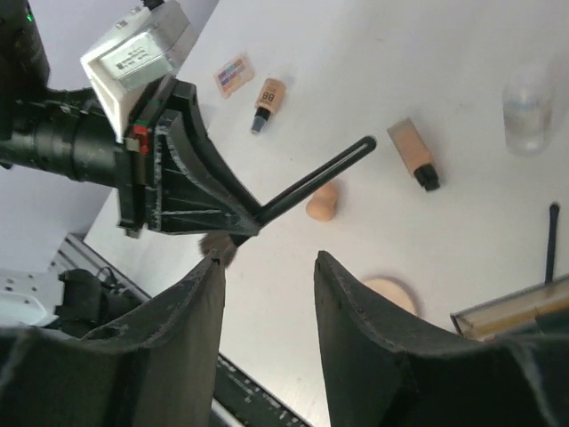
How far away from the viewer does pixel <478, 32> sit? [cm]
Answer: 50.8
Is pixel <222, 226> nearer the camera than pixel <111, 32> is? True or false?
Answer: false
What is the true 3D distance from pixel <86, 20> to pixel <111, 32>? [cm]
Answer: 67.6
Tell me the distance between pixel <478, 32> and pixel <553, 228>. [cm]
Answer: 28.1
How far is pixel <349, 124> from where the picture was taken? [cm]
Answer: 56.1
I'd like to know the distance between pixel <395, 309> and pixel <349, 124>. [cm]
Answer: 49.7
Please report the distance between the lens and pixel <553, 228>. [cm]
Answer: 38.8
